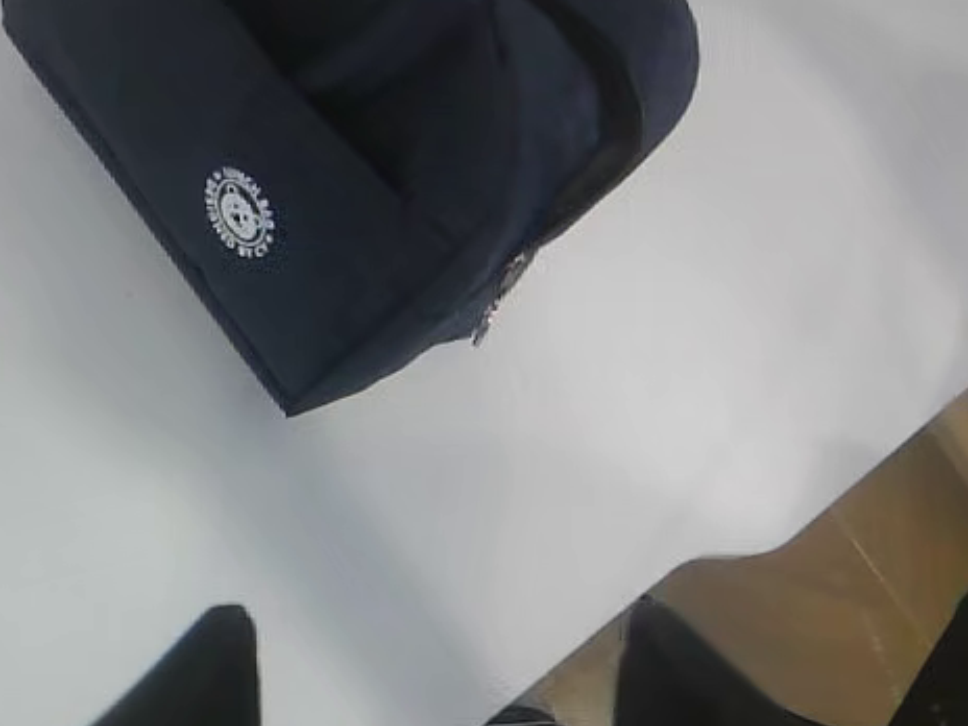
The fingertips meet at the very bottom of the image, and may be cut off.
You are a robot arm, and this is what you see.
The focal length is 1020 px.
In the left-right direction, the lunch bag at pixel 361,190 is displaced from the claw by 2.6 cm left.
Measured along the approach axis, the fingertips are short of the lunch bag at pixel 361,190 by 27.1 cm.
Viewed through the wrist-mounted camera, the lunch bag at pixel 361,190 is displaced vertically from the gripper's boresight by 1.6 cm up.
